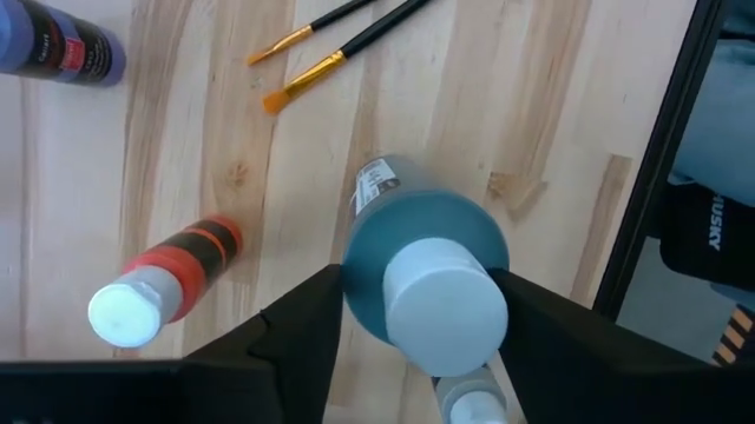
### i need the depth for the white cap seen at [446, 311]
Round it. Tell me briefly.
Looks like 8 centimetres.

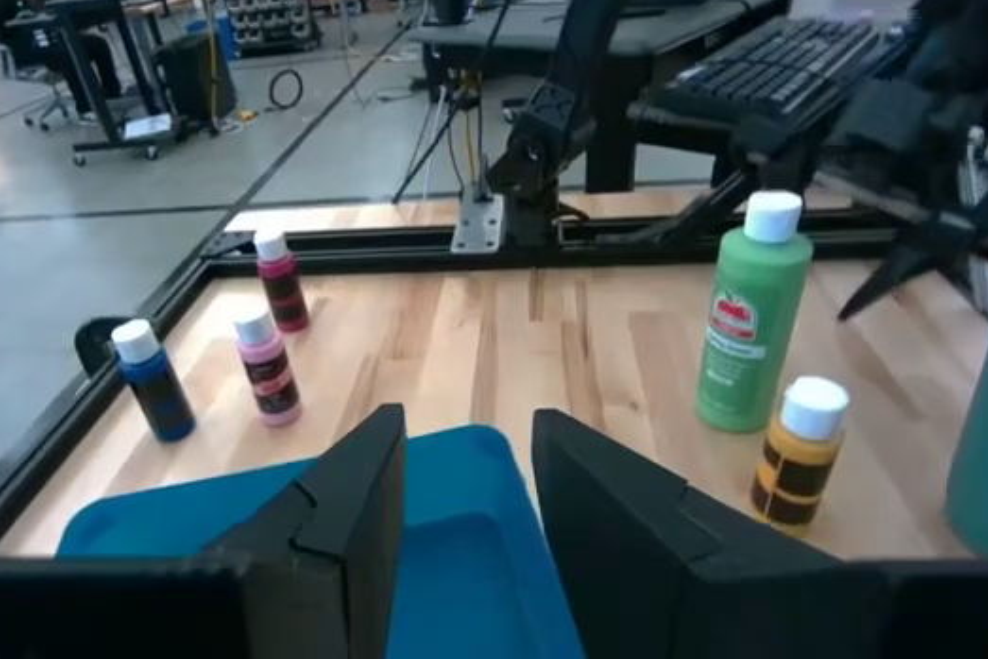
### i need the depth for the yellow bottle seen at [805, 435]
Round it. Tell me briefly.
Looks like 31 centimetres.

